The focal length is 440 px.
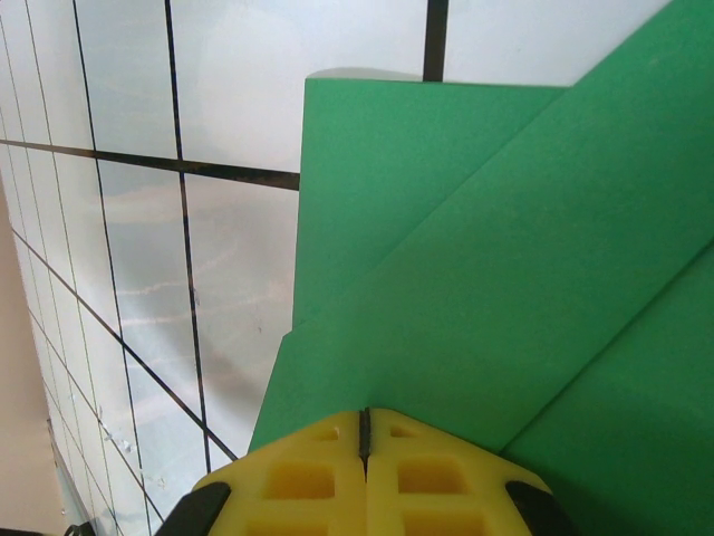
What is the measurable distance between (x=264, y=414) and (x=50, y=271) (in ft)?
1.11

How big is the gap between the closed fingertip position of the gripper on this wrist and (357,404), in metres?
0.007

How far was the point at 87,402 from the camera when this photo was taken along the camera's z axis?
0.36 m

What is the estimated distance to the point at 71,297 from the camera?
32.6 cm

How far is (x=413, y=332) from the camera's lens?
0.262 feet

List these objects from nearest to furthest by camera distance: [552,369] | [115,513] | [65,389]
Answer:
1. [552,369]
2. [115,513]
3. [65,389]

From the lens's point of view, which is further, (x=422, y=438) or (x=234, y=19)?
(x=234, y=19)

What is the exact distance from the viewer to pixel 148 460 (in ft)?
0.81

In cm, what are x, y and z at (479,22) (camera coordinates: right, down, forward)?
(1.7, -3.5, 6.2)

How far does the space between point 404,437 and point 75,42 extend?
0.23m

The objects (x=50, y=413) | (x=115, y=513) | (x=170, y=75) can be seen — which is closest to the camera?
(x=170, y=75)

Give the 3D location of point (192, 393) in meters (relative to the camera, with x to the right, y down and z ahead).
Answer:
(-0.066, 0.048, 0.175)

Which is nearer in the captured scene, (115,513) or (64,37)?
(64,37)

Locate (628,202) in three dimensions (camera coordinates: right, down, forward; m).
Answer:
(0.032, -0.008, 0.051)

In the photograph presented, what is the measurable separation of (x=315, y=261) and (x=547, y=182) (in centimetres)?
5.5

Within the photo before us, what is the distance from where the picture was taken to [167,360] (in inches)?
7.46

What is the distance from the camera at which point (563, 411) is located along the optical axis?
0.06 metres

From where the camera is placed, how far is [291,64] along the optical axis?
9.3 centimetres

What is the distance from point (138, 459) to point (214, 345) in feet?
0.55

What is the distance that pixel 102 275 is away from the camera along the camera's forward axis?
0.25 m

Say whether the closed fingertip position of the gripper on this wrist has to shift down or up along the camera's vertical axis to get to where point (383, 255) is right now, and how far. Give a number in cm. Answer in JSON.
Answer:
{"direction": "up", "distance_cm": 3.8}

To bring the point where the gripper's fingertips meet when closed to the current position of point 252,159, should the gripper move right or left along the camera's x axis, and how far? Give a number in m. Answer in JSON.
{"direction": "left", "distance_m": 0.028}

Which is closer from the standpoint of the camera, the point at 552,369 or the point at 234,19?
the point at 552,369

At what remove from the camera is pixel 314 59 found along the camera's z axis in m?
0.09

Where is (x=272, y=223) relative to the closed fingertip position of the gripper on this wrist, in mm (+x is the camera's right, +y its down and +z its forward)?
(-23, -47, 17)

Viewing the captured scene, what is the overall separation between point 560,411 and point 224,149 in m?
0.10

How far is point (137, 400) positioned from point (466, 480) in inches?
8.89
